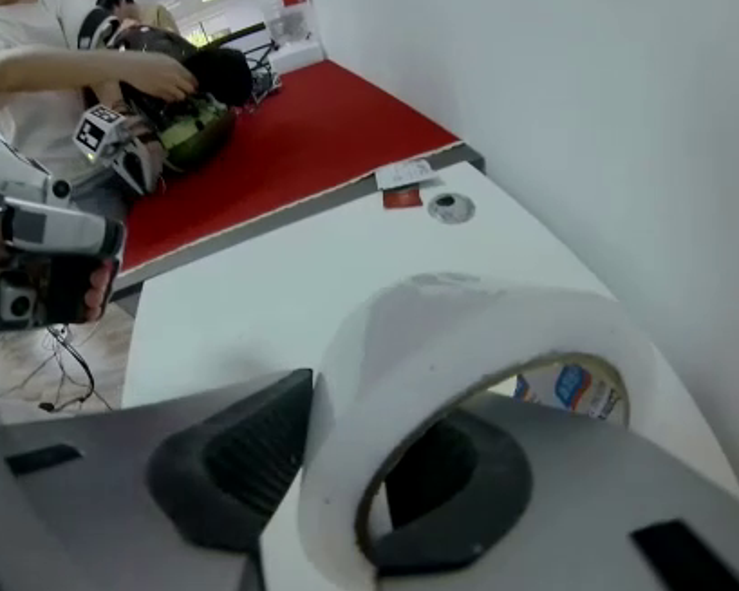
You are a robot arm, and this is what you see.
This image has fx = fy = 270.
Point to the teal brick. I don't see the teal brick anywhere in the frame.
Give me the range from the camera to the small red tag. 41 cm
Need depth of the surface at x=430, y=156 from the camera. 46 cm
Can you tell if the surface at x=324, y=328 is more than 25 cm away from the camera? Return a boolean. true
